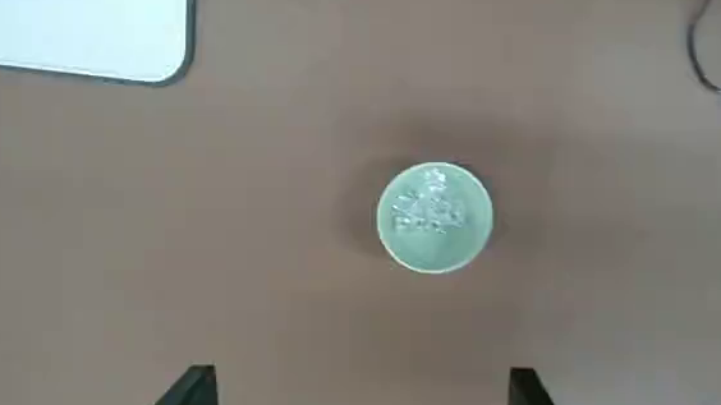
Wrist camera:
> The gripper must shift which way to line up with the small green bowl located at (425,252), left or right?
(a) right (b) left
a
> what is distance of the small green bowl to the camera
(a) 11.7 cm (b) 25.6 cm (c) 122.9 cm (d) 56.1 cm
d
